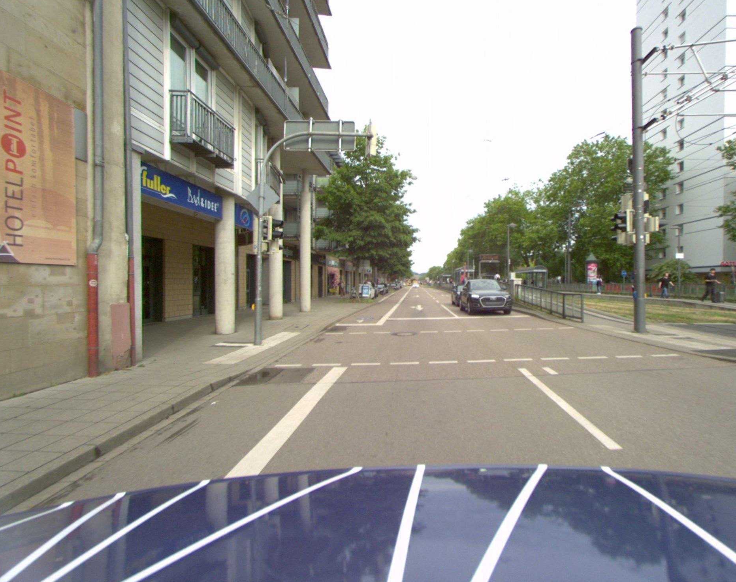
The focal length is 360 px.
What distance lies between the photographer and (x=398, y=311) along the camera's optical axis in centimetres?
2038

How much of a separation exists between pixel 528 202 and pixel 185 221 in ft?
199

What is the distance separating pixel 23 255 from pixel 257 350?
4601mm

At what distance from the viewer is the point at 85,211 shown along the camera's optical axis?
5922 millimetres

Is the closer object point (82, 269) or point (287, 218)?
point (82, 269)

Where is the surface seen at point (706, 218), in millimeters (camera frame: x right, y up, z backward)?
(40152, 8557, -36765)

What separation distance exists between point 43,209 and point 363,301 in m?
23.2

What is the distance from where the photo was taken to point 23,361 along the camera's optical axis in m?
5.14

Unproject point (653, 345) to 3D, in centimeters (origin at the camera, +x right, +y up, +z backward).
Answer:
(662, -127, -741)

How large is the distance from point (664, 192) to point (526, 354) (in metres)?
55.3

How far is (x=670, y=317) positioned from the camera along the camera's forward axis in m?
12.8

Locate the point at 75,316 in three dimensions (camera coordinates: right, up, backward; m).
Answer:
(-4.04, -0.35, -5.81)

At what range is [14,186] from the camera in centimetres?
499

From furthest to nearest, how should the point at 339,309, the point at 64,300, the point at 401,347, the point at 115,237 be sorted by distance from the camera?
the point at 339,309, the point at 401,347, the point at 115,237, the point at 64,300

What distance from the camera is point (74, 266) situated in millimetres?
5766

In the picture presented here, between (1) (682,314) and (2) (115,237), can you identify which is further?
(1) (682,314)

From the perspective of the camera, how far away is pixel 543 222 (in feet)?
164

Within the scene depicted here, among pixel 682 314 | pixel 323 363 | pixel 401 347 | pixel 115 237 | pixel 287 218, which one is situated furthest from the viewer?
pixel 287 218

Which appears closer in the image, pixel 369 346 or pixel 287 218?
pixel 369 346

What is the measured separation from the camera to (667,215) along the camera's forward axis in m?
43.1

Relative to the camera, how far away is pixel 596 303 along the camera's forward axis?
2213 centimetres

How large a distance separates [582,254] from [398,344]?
58596mm

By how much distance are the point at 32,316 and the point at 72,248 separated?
105 centimetres
